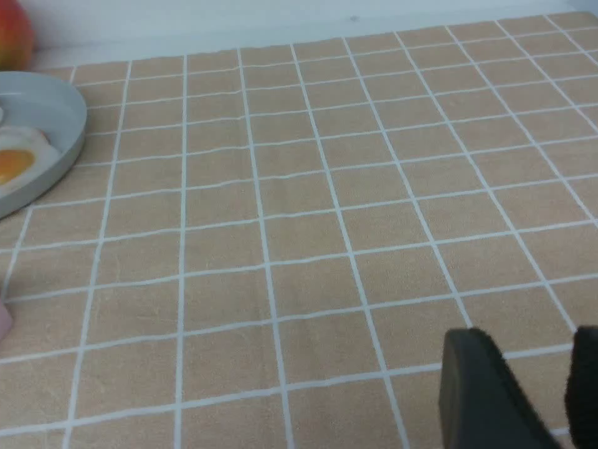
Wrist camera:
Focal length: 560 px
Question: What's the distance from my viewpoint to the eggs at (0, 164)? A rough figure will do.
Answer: 0.38 m

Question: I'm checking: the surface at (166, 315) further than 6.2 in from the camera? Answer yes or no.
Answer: yes

